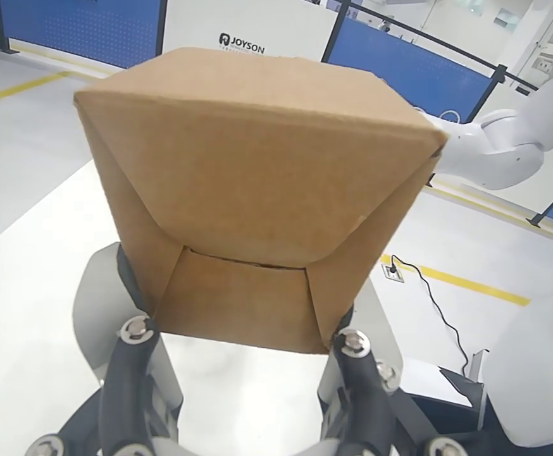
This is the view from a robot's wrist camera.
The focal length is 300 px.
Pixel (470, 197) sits 352.2 cm from the camera.
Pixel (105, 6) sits 262.9 cm from the camera.
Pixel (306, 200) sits 7.7 cm from the camera.
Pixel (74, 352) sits 29.8 cm from the camera.
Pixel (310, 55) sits 282.7 cm from the camera.
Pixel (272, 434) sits 31.3 cm from the camera.
